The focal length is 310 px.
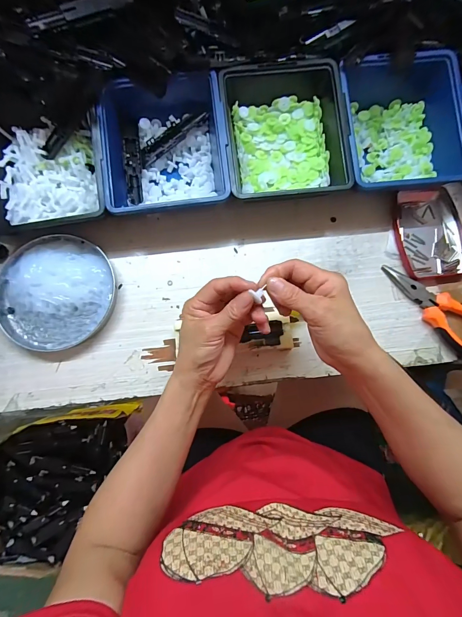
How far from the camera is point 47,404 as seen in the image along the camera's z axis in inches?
14.71

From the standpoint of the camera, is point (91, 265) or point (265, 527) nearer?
point (265, 527)

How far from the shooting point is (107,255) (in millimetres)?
408

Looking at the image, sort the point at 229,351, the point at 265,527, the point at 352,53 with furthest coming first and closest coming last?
the point at 352,53
the point at 229,351
the point at 265,527

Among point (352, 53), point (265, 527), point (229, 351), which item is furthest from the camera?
point (352, 53)

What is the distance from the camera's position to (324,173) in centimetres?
39.6

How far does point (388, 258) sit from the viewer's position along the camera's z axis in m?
0.41

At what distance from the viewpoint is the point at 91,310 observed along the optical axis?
0.39 meters

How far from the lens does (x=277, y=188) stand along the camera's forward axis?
403 millimetres

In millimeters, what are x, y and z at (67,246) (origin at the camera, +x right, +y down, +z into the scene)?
(-210, -80, 400)

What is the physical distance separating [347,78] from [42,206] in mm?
408

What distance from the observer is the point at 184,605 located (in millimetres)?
191

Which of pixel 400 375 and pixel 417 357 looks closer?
pixel 400 375

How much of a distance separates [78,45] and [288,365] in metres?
0.44

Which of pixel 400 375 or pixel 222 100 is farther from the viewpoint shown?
pixel 222 100

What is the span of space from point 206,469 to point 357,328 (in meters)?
0.26

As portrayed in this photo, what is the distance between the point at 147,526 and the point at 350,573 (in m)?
0.18

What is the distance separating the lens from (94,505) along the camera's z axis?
302 mm

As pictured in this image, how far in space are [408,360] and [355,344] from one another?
183 mm

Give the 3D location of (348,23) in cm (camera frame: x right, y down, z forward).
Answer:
(14.6, -35.3, 38.5)

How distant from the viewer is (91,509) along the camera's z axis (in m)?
0.30

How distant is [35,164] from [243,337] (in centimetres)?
34.4

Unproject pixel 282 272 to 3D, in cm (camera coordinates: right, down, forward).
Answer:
(4.7, -3.3, 28.3)
